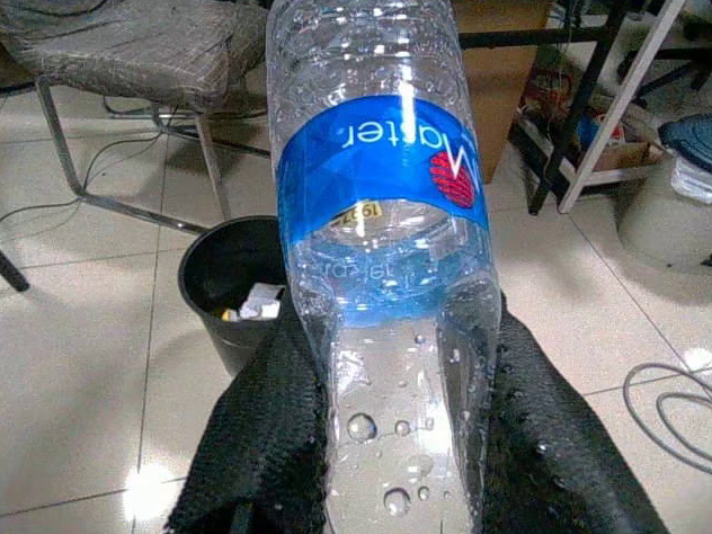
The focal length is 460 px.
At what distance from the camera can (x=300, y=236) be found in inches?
3.21

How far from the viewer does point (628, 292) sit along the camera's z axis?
1037 mm

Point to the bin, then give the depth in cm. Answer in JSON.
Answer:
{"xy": [239, 284], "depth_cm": 89.0}

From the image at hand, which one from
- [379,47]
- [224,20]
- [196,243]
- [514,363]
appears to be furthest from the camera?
[224,20]

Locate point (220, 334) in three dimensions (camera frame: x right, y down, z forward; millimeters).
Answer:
(-201, 100, 675)

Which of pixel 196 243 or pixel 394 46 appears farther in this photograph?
pixel 196 243

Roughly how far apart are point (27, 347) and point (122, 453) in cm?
31.7

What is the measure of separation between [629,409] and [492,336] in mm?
968

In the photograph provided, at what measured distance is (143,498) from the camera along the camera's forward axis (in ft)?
2.442

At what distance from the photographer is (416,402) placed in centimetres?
7.3

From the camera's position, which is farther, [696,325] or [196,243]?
[696,325]

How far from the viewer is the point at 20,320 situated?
0.937m

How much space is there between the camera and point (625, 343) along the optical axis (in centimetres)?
95.4

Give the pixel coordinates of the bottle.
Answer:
(380, 222)

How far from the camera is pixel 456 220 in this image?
8.1cm

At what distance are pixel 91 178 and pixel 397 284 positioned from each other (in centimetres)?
136.7

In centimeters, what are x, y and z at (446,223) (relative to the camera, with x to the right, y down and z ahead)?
(1.6, -0.8, 8.0)

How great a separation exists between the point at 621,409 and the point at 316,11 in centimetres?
97.7

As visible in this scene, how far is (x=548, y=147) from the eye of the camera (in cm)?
120.1
